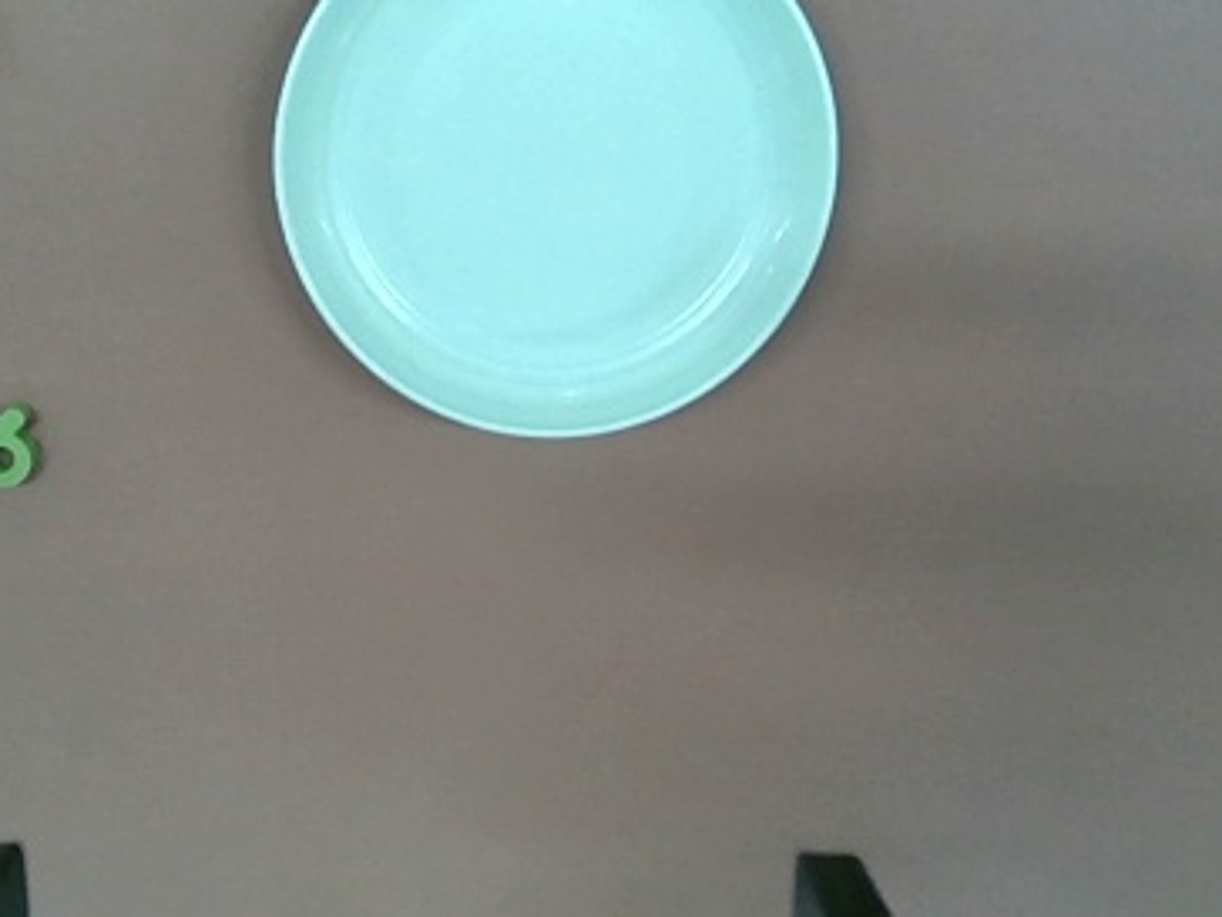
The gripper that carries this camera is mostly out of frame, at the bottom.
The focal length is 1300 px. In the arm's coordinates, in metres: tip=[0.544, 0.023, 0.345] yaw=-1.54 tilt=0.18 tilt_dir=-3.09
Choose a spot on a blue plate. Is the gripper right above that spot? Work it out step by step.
Blue plate: pixel (555, 115)
Spot straight below the gripper: (466, 301)
Error right in the picture ~ 0.033 m
Error up in the picture ~ 0.068 m
Picture right, in the arm's axes = (cos(yaw), sin(yaw)) = (cos(-1.54), sin(-1.54)) = (0.031, -1.000)
Picture up, in the arm's axes = (-sin(yaw), cos(yaw)) = (1.000, 0.031)
Move = error right * picture right + error up * picture up = 0.033 * (0.031, -1.000) + 0.068 * (1.000, 0.031) = (0.069, -0.031) m
Goal = tip + move = (0.544, 0.023) + (0.069, -0.031) = (0.613, -0.008) m
Distance to move = sqrt(0.069**2 + (-0.031)**2) = 0.076 m
Lined up (within 0.02 m)? 0.076 >= 0.02, so no
